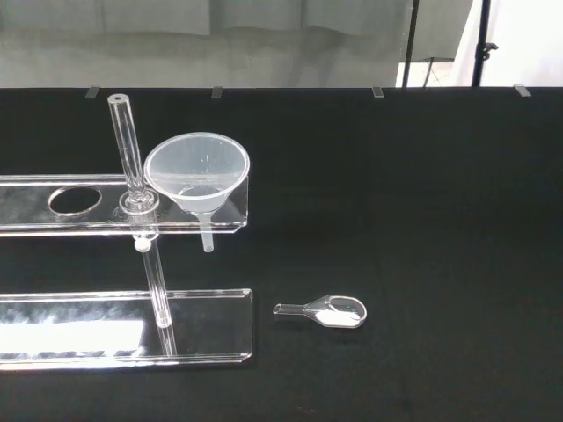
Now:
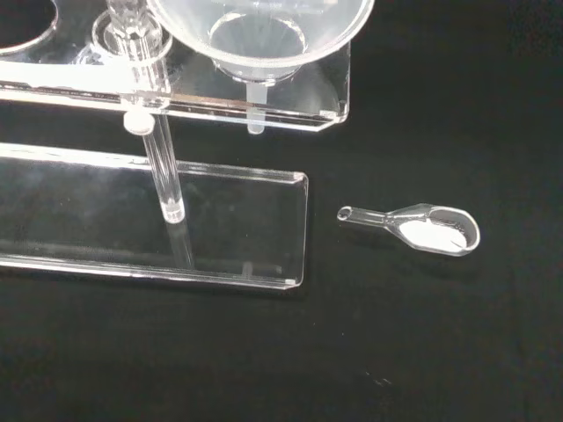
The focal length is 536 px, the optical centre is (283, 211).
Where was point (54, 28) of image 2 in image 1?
[99, 202]
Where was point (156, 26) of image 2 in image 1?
[151, 197]
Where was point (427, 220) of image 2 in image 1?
[331, 307]
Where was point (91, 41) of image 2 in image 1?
[119, 205]
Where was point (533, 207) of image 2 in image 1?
[405, 295]
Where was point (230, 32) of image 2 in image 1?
[188, 192]
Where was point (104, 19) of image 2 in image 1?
[125, 195]
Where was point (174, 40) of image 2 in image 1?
[160, 198]
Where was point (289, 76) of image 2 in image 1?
[218, 208]
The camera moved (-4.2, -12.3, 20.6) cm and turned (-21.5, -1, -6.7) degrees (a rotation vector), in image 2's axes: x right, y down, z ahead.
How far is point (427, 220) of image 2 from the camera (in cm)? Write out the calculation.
Match in image 1: (331, 307)
Lens distortion: small
With the camera's turn undone = (331, 307) rotated by (21.5, 1, 6.7) degrees = (341, 109)
Parallax in y = 109 - 220 = -111 px
Pixels from centre = 109 - 211 = -102 px
Depth = (focal length × move down - pixels from centre × move ahead) / parallax = (536 × (-12.3) - (-102) × 20.6) / (-111) = (-6592.8 - (-2101.2)) / (-111) = -4491.6 / (-111) = 40.5 cm
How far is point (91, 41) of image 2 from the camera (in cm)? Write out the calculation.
Match in image 1: (119, 205)
Lens distortion: small
With the camera's turn undone = (119, 205) rotated by (21.5, 1, 6.7) degrees = (130, -27)
Parallax in y = -27 - 41 = -68 px
Pixels from centre = -27 - 211 = -238 px
Depth = (focal length × move down - pixels from centre × move ahead) / parallax = (536 × (-12.3) - (-238) × 20.6) / (-68) = (-6592.8 - (-4902.8)) / (-68) = -1690 / (-68) = 24.9 cm
